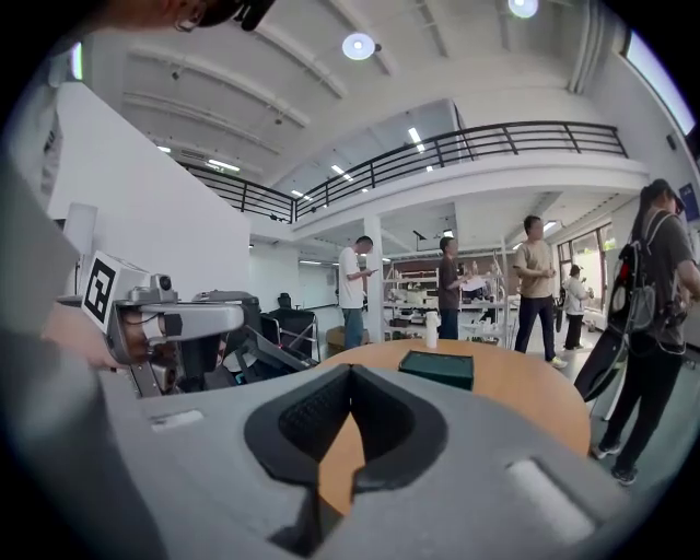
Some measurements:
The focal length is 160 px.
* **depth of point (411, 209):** 251.4 cm.
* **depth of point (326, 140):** 348.5 cm.
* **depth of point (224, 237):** 161.0 cm.
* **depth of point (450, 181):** 200.0 cm.
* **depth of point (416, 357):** 56.7 cm.
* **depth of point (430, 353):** 57.0 cm.
